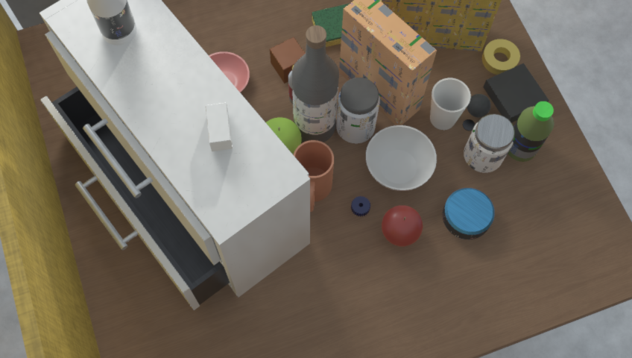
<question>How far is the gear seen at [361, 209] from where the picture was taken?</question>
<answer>~4.4 ft.</answer>
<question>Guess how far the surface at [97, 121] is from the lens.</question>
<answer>~4.5 ft.</answer>
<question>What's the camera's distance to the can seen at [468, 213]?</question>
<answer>~4.3 ft.</answer>
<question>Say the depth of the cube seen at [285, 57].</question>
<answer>~4.6 ft.</answer>
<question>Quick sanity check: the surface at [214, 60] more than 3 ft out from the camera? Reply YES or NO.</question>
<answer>YES.</answer>
